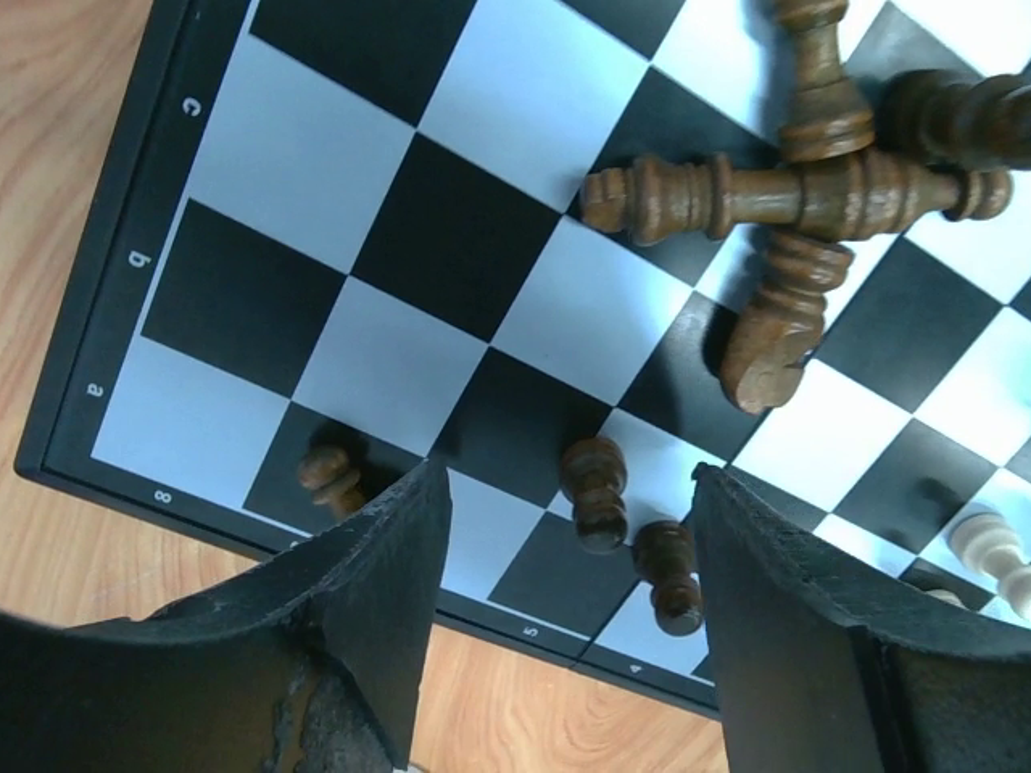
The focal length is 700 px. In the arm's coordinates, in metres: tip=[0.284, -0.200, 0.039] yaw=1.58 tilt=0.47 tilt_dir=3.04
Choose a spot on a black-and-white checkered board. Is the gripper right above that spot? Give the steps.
Black-and-white checkered board: at (392, 310)
Going straight down, the gripper lands at: (570, 465)
Error right in the image ≈ -0.037 m
Error up in the image ≈ 0.033 m
Image right, in the arm's axes = (cos(yaw), sin(yaw)) = (cos(1.58), sin(1.58)) = (-0.009, 1.000)
Image up, in the arm's axes = (-sin(yaw), cos(yaw)) = (-1.000, -0.009)
Move = error right × image right + error up × image up = -0.037 × (-0.009, 1.000) + 0.033 × (-1.000, -0.009) = (-0.033, -0.037) m
New position = tip + move = (0.284, -0.200) + (-0.033, -0.037) = (0.251, -0.237) m
Length of the move = √((-0.033)² + (-0.037)²) = 0.050 m
Lined up (within 0.02 m)? 0.050 ≥ 0.02, so no
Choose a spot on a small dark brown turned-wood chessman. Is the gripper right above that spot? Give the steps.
Small dark brown turned-wood chessman: at (965, 129)
Going straight down, the gripper lands at: (570, 465)
Error right in the image ≈ 0.063 m
Error up in the image ≈ 0.071 m
Image right, in the arm's axes = (cos(yaw), sin(yaw)) = (cos(1.58), sin(1.58)) = (-0.009, 1.000)
Image up, in the arm's axes = (-sin(yaw), cos(yaw)) = (-1.000, -0.009)
Move = error right × image right + error up × image up = 0.063 × (-0.009, 1.000) + 0.071 × (-1.000, -0.009) = (-0.072, 0.062) m
New position = tip + move = (0.284, -0.200) + (-0.072, 0.062) = (0.212, -0.138) m
Length of the move = √((-0.072)² + 0.062²) = 0.095 m
Lined up (within 0.02 m)? 0.095 ≥ 0.02, so no
